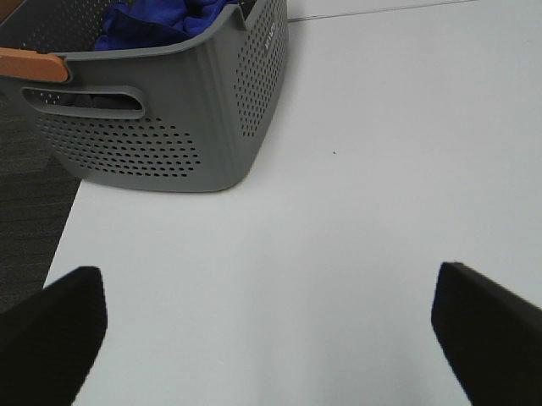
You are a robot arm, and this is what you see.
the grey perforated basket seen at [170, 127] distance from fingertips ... 0.295 metres
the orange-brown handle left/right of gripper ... Left
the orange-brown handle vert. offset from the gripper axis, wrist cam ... 0.043 metres up
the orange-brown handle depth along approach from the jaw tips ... 0.254 metres
